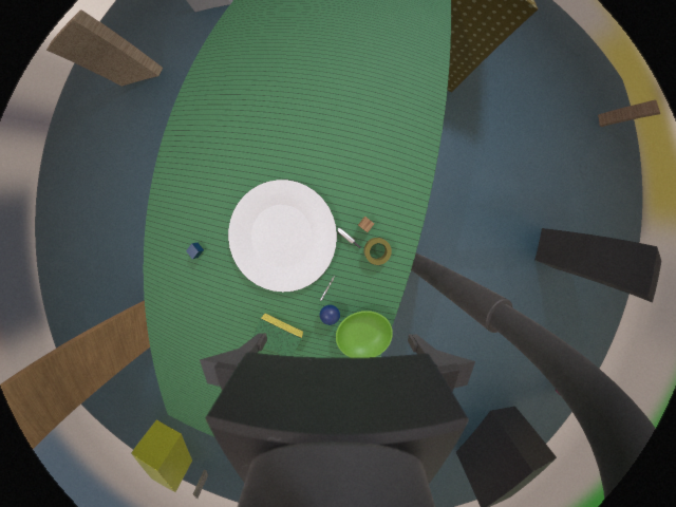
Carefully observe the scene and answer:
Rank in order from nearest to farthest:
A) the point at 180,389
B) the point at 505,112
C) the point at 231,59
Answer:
the point at 231,59, the point at 180,389, the point at 505,112

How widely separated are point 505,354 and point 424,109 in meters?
1.74

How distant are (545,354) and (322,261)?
43.3 cm

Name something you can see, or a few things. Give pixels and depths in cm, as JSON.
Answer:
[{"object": "ball", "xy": [330, 315], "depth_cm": 40.4}, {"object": "block", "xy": [365, 224], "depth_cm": 39.5}, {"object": "bowl", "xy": [363, 335], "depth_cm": 44.8}, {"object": "sponge", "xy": [279, 335], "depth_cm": 41.7}, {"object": "plate", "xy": [282, 236], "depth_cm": 41.4}, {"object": "plug", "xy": [348, 237], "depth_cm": 40.9}]

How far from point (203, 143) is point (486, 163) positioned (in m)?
1.35

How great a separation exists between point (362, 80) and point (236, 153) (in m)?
0.30

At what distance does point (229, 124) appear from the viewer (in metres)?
0.38

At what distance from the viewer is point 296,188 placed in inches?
15.39

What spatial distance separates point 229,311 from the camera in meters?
0.44

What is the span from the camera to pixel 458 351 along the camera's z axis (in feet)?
4.01

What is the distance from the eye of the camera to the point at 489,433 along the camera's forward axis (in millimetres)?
1206

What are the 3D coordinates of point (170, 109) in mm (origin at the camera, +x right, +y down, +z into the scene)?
(-1084, -934, 962)

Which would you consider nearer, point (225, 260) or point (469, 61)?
point (225, 260)

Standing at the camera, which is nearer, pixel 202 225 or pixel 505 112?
pixel 202 225

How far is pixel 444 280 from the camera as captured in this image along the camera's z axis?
0.69 metres

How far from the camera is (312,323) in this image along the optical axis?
1.468ft

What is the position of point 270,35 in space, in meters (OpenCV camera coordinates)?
(-0.159, -0.517, 0.339)

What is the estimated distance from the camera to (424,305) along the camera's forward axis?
3.825ft
